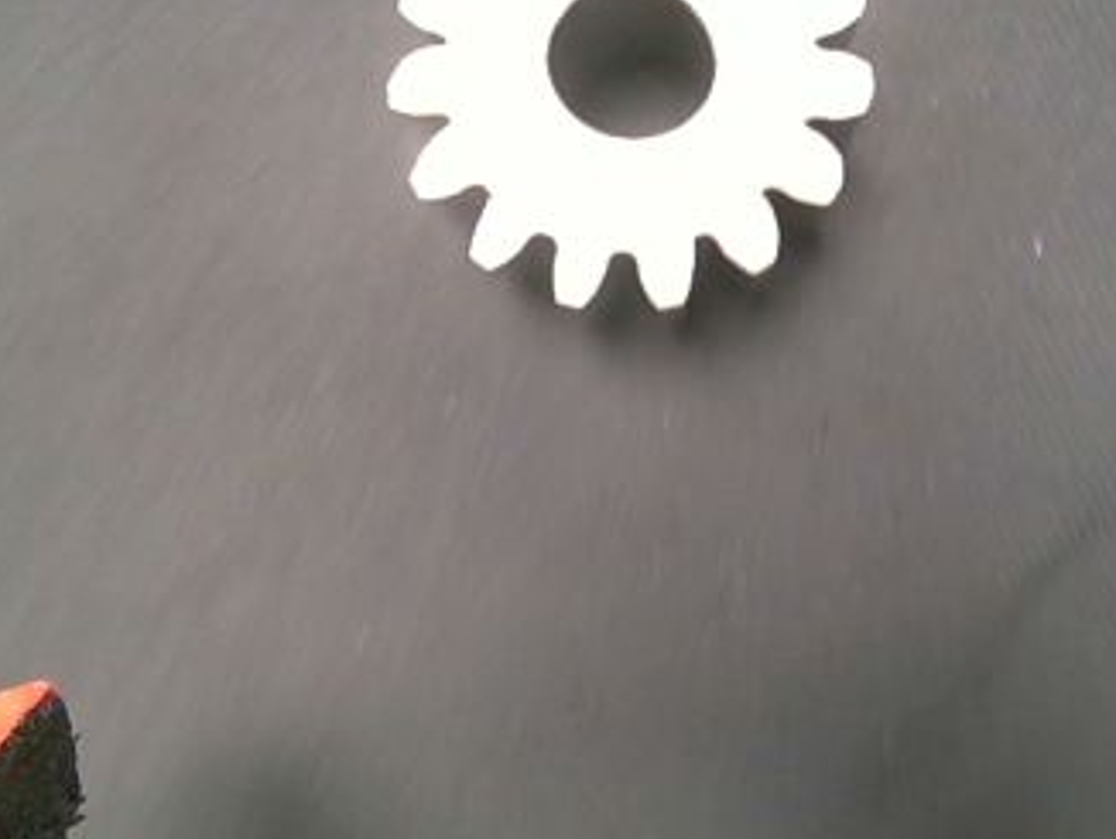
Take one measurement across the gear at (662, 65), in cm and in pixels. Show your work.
Real span ≈ 4.0 cm
Endpoints: (398, 65), (867, 65)
Span in the image = 867 - 398 = 469 px
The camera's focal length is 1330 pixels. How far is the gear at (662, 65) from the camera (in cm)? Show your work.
Distance from the camera = focal length * real span / span in the image = 1330 * 4.0 / 469 = 11.3 cm
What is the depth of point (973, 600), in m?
0.13
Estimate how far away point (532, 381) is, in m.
0.14
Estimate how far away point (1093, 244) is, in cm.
13.4
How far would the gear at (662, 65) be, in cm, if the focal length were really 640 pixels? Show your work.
Distance from the camera = focal length * real span / span in the image = 640 * 4.0 / 469 = 5.5 cm
